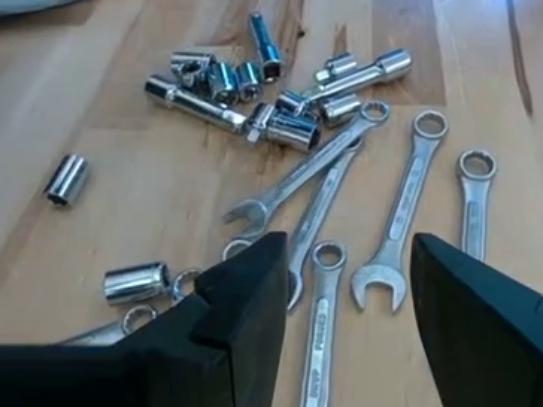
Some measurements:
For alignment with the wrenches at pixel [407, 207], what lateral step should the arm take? right: 4.7 cm
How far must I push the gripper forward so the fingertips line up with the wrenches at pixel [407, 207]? about 12.5 cm
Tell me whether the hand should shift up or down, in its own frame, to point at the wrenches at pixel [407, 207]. down
